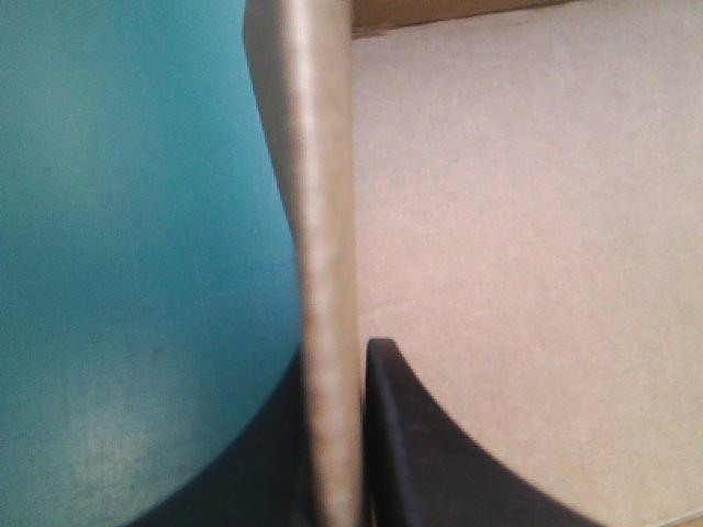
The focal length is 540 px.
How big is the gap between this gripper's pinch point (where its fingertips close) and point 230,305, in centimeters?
23.0

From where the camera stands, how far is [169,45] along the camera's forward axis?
37.8cm

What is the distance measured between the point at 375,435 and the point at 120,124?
329mm

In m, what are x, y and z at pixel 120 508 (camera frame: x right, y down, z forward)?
(-0.131, 0.158, 0.317)

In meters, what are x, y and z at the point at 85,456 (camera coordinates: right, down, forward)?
(-0.153, 0.129, 0.321)

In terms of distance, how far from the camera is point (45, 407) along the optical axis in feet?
1.069

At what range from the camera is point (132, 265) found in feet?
1.124

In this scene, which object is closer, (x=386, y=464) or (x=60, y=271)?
(x=386, y=464)

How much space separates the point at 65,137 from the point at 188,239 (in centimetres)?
10.9

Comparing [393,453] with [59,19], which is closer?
[393,453]

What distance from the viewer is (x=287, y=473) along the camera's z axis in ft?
0.227

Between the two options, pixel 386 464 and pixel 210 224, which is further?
pixel 210 224

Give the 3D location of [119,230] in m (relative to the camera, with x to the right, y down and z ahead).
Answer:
(-0.145, -0.004, 0.347)

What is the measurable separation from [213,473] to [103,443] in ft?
0.973

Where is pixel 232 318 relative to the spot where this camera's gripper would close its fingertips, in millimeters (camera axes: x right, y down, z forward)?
(-73, 20, 216)

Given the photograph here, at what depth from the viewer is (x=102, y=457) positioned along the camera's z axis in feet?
1.053

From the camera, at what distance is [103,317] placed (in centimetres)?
33.6

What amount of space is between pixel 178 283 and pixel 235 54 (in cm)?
16.2

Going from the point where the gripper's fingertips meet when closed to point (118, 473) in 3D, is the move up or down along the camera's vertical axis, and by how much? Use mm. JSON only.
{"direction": "down", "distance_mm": 107}

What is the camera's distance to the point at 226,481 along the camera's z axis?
0.221ft

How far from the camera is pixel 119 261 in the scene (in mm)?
343

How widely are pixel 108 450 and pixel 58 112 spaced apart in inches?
8.63

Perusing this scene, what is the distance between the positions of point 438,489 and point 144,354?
0.301 m

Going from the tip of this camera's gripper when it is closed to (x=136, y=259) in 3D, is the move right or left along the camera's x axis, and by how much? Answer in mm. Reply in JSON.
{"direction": "left", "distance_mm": 134}

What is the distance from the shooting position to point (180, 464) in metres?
0.320
